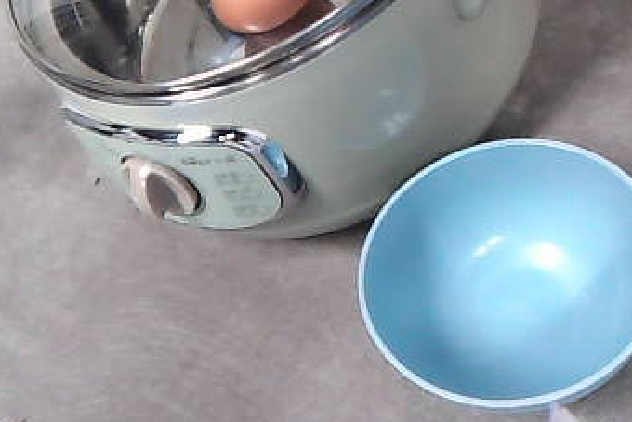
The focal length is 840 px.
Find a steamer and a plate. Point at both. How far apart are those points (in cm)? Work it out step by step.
Steamer: pixel (389, 114), depth ≈ 35.2 cm
Plate: pixel (593, 207), depth ≈ 34.4 cm
Gap across the image ≈ 9.1 cm
Depth gap = 35.2 − 34.4 = 0.8 cm
Total distance = √(gap across the image² + depth gap²) = √(9.1² + 0.8²) = 9.1 cm
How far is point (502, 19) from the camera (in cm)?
36.1
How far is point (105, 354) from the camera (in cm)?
45.8
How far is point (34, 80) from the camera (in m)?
0.58
